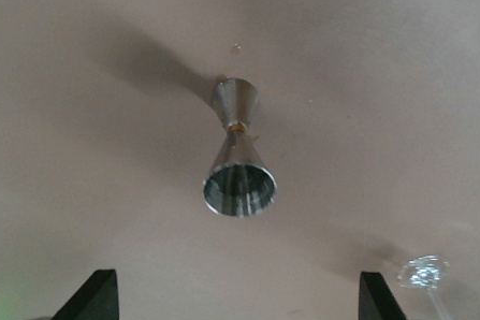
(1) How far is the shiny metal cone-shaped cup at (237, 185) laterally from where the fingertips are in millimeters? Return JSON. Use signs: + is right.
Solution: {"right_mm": -8}
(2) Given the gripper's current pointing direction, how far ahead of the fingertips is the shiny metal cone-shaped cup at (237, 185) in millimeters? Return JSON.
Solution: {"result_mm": 122}
